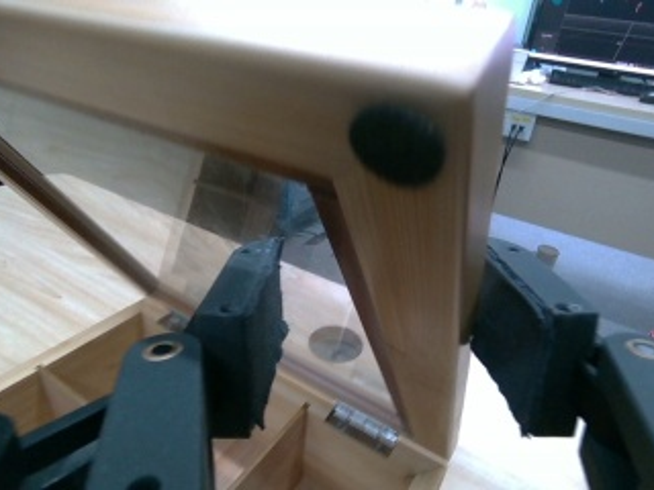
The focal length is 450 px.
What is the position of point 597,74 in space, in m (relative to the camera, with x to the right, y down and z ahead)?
(0.941, -0.594, 1.503)

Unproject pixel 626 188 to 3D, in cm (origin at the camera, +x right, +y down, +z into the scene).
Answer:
(88.7, -16.7, 127.9)

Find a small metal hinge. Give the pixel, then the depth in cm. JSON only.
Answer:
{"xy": [364, 425], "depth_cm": 23.6}

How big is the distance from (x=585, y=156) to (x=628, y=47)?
48.4 cm

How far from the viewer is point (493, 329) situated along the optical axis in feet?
0.280

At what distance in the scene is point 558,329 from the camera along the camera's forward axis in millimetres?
68

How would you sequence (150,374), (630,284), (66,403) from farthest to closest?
(630,284) → (66,403) → (150,374)

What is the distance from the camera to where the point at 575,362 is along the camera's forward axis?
0.231 ft

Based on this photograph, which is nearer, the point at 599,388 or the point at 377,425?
the point at 599,388

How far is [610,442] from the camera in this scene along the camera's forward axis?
2.56 inches

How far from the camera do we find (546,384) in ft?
0.235

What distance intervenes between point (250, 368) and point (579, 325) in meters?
0.053

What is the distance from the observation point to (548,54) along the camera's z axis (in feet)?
5.180

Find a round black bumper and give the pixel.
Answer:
[397, 145]

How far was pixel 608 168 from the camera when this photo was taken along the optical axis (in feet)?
4.216

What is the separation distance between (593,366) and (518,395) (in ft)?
0.047

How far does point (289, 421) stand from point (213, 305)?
0.185 metres

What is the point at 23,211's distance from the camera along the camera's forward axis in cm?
57.7

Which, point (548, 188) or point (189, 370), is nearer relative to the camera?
point (189, 370)
